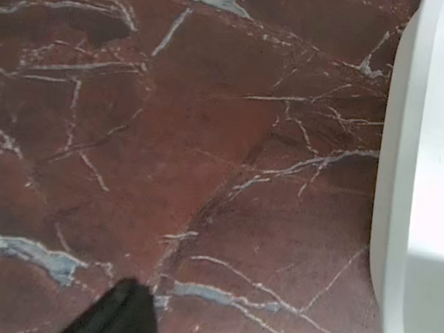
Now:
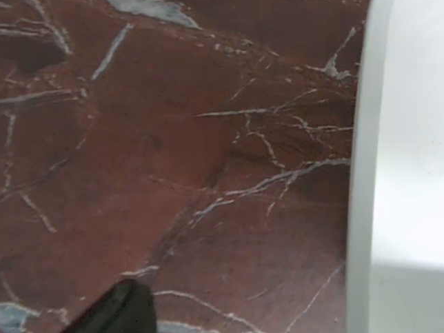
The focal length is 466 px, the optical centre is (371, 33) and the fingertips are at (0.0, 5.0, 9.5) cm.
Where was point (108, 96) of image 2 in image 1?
[165, 72]
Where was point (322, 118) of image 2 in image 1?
[354, 111]
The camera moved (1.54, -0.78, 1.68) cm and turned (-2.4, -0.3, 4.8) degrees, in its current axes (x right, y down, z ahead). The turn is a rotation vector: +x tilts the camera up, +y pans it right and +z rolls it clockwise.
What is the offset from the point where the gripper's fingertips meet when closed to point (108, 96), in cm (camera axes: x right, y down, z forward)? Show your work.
In image 1: (165, 72)
Lens distortion: small
With the camera's turn undone = (165, 72) rotated by (2.4, 0.3, -4.8) degrees = (172, 69)
Parallax in x = 172 - 108 = 64 px
Pixels from centre = 172 - 371 = -199 px
Depth = (focal length * move right - pixels from centre * move ahead) / parallax = (466 * 1.54 - (-199) * 1.68) / 64 = (717.64 - (-334.32)) / 64 = 1051.96 / 64 = 16.4 cm
Right of the camera = (x - centre x) * depth / focal length = (108 - 371) * 16.4 / 466 = -9.3 cm
Down from the camera = (y - centre y) * depth / focal length = (96 - 33) * 16.4 / 466 = 2.2 cm
From the fingertips = (right, down, depth) - fingertips = (-9.3, 2.2, 16.4) - (0.0, 5.0, 9.5) = (-9.3, -2.8, 6.9) cm
Between the fingers? no
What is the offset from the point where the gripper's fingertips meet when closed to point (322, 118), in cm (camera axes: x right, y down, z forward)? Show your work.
In image 1: (354, 111)
Lens distortion: small
With the camera's turn undone = (354, 111) rotated by (2.4, 0.3, -4.8) degrees = (362, 92)
Parallax in x = 362 - 322 = 40 px
Pixels from centre = 362 - 371 = -9 px
Depth = (focal length * move right - pixels from centre * move ahead) / parallax = (466 * 1.54 - (-9) * 1.68) / 40 = (717.64 - (-15.12)) / 40 = 732.76 / 40 = 18.3 cm
Right of the camera ~ -1.9 cm
Down from the camera ~ 3.1 cm
From the fingertips = (right, down, depth) - fingertips = (-1.9, 3.1, 18.3) - (0.0, 5.0, 9.5) = (-1.9, -1.9, 8.8) cm
Between the fingers? no
